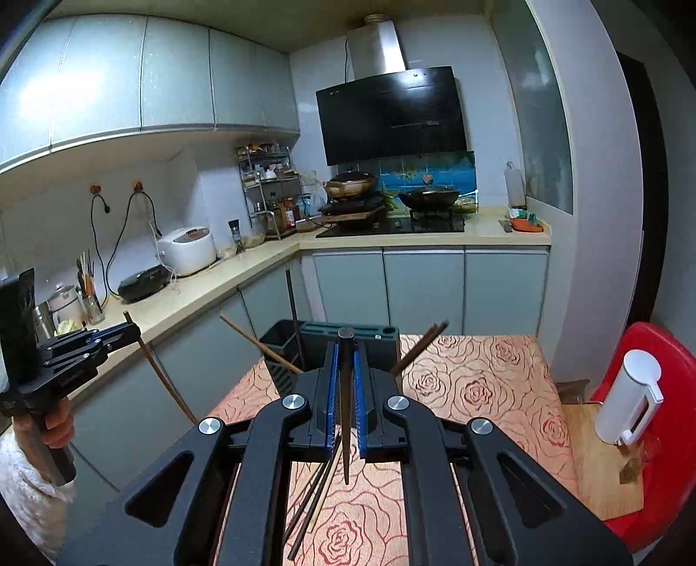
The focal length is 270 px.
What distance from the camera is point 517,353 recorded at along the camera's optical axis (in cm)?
47.8

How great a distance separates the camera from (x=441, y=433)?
0.208 ft

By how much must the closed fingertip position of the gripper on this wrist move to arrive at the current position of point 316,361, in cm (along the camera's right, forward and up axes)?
(-4.8, 28.9, -8.5)

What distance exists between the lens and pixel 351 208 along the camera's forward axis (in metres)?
1.31

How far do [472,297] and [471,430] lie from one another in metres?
1.16

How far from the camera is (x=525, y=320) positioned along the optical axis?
1.02m

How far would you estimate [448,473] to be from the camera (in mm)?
47

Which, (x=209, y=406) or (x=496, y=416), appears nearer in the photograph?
(x=496, y=416)

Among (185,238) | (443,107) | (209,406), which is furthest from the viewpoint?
(443,107)

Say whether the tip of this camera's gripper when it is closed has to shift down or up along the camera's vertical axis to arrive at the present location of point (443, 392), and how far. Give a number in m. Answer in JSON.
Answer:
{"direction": "down", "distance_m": 0.158}

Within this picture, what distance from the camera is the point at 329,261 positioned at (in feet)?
4.30

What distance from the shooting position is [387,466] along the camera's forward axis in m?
0.32

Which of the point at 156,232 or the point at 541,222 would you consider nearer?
the point at 541,222

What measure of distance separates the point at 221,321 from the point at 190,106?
3.197 feet

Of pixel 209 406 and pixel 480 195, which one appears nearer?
pixel 209 406

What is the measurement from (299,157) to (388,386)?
1911 millimetres

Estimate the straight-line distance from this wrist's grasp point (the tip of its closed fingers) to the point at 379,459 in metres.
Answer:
0.07

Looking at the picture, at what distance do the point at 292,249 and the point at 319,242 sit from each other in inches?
5.28

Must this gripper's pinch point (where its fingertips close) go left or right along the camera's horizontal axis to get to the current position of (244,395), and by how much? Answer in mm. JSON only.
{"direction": "left", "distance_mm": 216}

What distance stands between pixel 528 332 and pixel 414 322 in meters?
0.57

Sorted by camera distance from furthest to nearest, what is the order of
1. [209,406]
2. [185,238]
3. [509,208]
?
[509,208]
[185,238]
[209,406]

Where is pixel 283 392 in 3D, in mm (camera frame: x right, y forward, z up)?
(-108, 428, -184)

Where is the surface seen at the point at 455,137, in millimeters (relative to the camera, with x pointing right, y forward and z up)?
(596, 1206, 800)

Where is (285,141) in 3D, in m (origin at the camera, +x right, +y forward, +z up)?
(-0.416, 1.617, 0.984)

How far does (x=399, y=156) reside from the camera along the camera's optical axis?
1.47 m

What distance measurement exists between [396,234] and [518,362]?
0.81 meters

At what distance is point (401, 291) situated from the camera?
122.2 cm
